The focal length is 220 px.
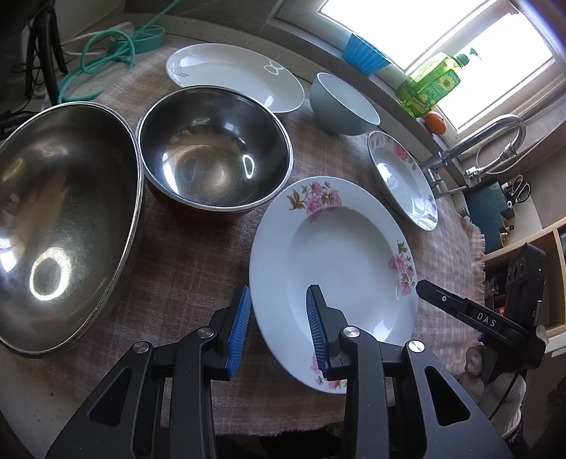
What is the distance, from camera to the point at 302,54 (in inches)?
13.85

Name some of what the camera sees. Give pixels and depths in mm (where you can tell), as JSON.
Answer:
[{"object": "teal hose", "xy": [112, 52]}, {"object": "blue ribbed cup", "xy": [364, 55], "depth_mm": 333}, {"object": "green oil bottle", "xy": [430, 83], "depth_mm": 341}, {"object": "window", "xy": [442, 34]}, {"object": "orange fruit", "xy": [434, 123], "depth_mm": 451}]

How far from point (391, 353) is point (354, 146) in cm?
30.6

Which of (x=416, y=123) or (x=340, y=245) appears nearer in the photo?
(x=340, y=245)

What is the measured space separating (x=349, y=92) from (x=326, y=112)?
9.4 cm

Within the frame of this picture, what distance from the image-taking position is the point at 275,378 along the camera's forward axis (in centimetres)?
14.6

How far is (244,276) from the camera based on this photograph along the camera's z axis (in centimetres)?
16.5

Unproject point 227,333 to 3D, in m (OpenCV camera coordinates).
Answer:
(-0.022, 0.041, 0.077)

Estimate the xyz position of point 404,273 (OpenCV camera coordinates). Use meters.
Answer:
(0.141, 0.051, 0.223)

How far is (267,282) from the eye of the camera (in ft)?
0.486

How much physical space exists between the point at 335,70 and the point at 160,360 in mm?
533

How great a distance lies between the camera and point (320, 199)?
198 mm

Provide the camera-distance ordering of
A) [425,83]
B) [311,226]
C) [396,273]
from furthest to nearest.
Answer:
[425,83] > [396,273] > [311,226]

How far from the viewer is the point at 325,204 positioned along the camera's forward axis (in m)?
0.201

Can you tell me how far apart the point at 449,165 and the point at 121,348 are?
2.698ft

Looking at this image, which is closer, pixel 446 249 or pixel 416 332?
pixel 416 332

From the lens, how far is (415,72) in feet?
1.226

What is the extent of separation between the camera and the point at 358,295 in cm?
20.1
